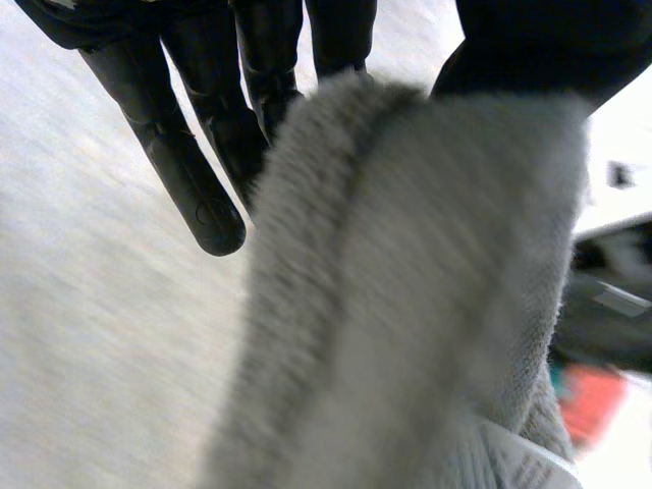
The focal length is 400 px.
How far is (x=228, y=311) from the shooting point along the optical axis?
0.704 meters

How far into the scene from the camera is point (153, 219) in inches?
26.18

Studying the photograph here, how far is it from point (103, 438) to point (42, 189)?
36.1 cm

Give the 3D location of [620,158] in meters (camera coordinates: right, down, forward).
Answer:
(1.232, -0.376, 1.661)

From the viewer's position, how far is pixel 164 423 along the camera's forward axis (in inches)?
23.11

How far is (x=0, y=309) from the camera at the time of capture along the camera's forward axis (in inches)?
19.93

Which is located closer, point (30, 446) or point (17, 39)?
point (30, 446)

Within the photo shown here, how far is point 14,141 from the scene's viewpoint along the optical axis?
57.0 centimetres

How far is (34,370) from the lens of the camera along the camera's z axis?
1.671 ft

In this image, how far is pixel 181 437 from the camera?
23.48 inches

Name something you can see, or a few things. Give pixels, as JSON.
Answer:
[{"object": "cloth", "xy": [406, 285]}, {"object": "white label", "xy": [526, 465]}]

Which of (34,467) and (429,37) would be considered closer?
(34,467)

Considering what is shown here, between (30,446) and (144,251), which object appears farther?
(144,251)

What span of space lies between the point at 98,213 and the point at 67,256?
0.081m

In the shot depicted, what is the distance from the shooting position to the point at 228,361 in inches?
26.71

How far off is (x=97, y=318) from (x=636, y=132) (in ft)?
8.726

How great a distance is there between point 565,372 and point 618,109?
2.358 metres

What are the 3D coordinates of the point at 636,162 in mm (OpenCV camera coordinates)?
(1285, -356, 1647)
